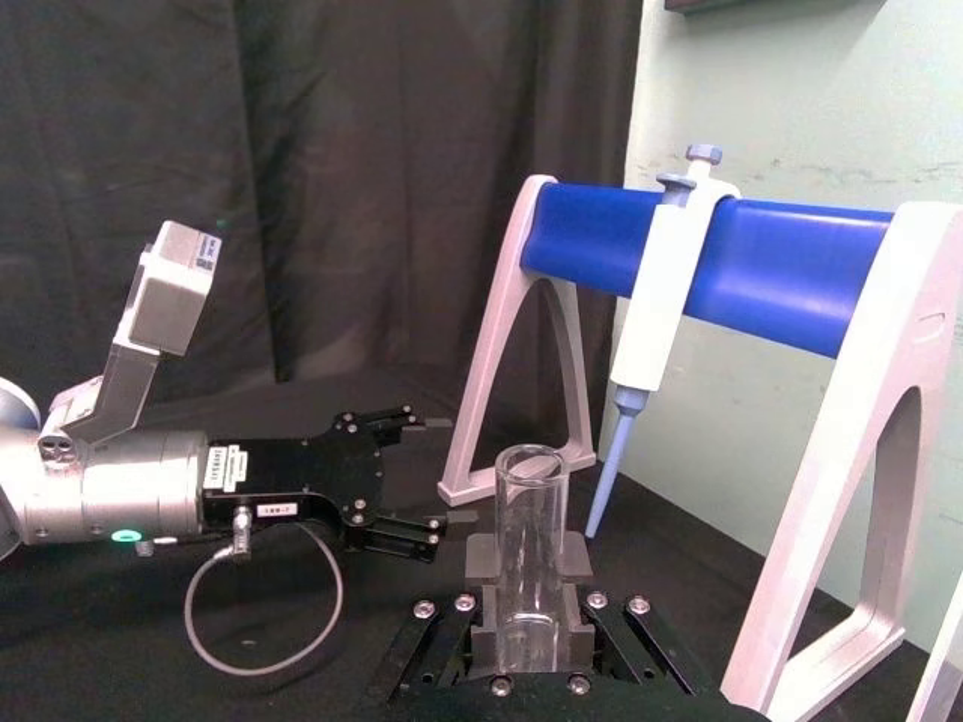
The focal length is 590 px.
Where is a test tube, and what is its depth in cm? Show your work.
Pixel: (530, 470)
Endpoints: (498, 558), (560, 558)
Apparent size = 560 − 498 = 62 px
True size ≈ 1.5 cm
Distance = focal length × true size ÷ apparent size = 590 × 1.5 ÷ 62 = 14.3 cm
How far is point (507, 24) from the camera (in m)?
0.740
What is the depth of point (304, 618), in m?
0.386
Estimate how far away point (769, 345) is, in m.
0.751
